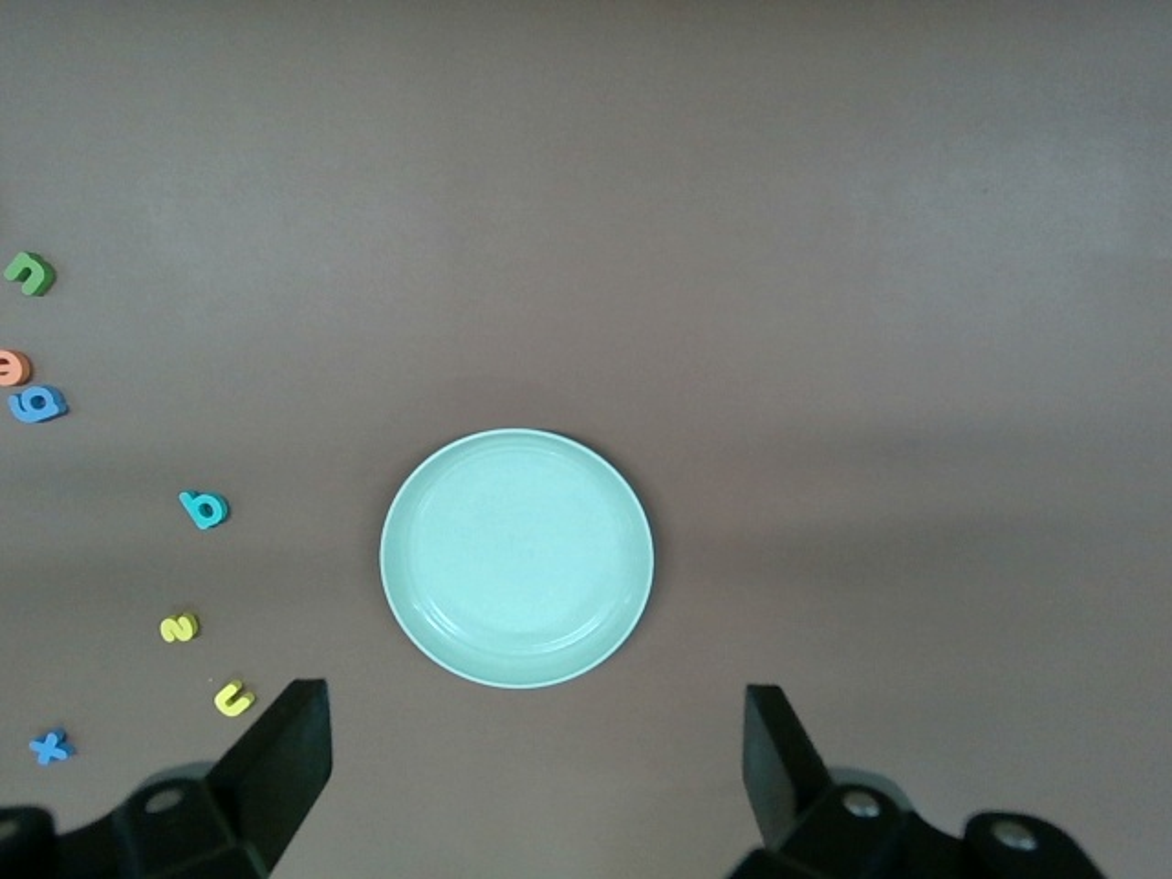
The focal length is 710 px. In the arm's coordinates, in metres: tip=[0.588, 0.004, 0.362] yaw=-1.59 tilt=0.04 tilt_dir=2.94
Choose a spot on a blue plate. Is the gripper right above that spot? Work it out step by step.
Blue plate: pixel (515, 557)
Where the gripper would land: (574, 449)
Error right in the picture ~ -0.046 m
Error up in the picture ~ -0.086 m
Picture right, in the arm's axes = (cos(yaw), sin(yaw)) = (cos(-1.59), sin(-1.59)) = (-0.019, -1.000)
Picture up, in the arm's axes = (-sin(yaw), cos(yaw)) = (1.000, -0.019)
Move = error right * picture right + error up * picture up = -0.046 * (-0.019, -1.000) + (-0.086) * (1.000, -0.019) = (-0.085, 0.048) m
Target = tip + move = (0.588, 0.004) + (-0.085, 0.048) = (0.503, 0.052) m
Distance to move = sqrt((-0.085)**2 + 0.048**2) = 0.098 m
Lined up (within 0.02 m)? 0.098 >= 0.02, so no
